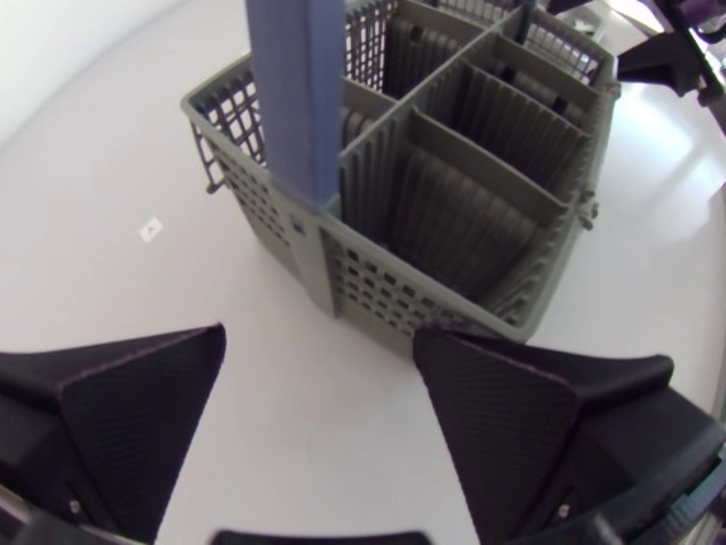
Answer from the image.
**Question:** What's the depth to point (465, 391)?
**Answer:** That's 84 millimeters.

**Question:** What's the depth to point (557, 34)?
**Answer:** That's 169 millimeters.

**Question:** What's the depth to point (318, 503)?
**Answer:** That's 160 millimeters.

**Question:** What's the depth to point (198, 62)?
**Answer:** That's 303 millimeters.

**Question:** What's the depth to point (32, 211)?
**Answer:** That's 224 millimeters.

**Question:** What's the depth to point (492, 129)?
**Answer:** That's 171 millimeters.

